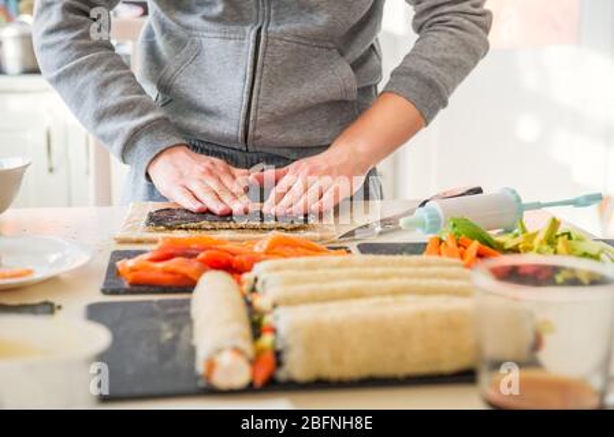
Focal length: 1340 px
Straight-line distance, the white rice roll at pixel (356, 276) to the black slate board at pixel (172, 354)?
16.8 cm
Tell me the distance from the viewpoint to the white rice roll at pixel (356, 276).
112.0 cm
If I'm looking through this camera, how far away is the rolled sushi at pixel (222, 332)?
101.0 cm
